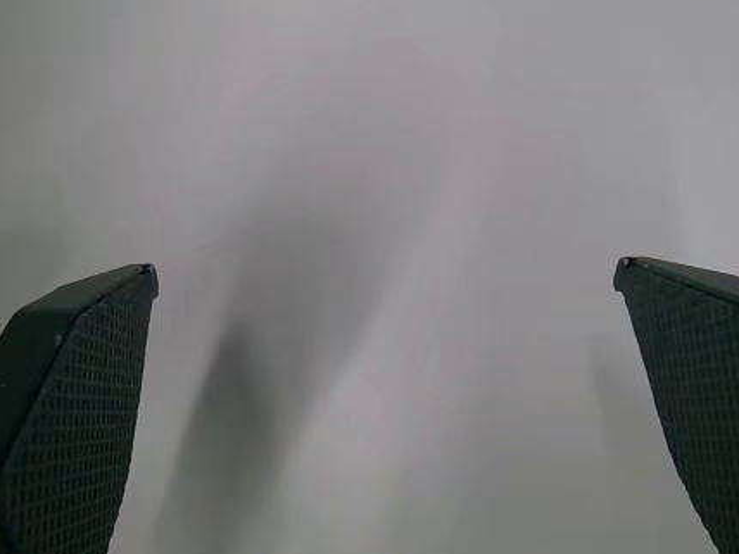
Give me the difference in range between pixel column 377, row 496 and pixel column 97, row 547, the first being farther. ~4.8 cm.
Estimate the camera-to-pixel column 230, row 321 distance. ~13.0 cm.
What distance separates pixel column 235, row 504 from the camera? ~11.5 cm.
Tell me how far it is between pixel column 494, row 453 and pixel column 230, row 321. ~5.6 cm.
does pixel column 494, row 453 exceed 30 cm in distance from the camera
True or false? False.
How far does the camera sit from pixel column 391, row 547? ~12.0 cm.
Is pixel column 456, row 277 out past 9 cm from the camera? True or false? True.
